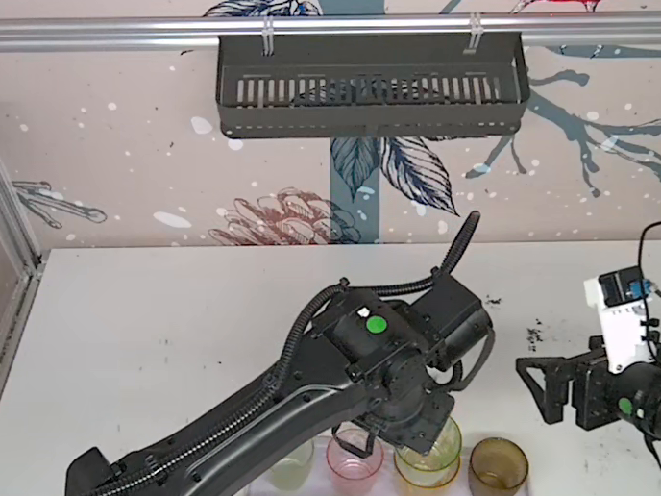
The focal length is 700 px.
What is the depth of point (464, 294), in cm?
59.4
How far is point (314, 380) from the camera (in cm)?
50.5
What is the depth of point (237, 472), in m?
0.475
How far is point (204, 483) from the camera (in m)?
0.468
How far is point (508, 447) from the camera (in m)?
0.898
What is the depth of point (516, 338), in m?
1.109
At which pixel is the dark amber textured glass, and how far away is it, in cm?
(499, 467), 91.8 cm
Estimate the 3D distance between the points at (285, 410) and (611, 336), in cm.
32.6
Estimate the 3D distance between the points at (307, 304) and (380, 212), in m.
0.702
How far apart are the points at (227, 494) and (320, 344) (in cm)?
12.6
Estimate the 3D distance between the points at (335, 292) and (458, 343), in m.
0.122
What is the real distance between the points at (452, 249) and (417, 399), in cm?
14.6
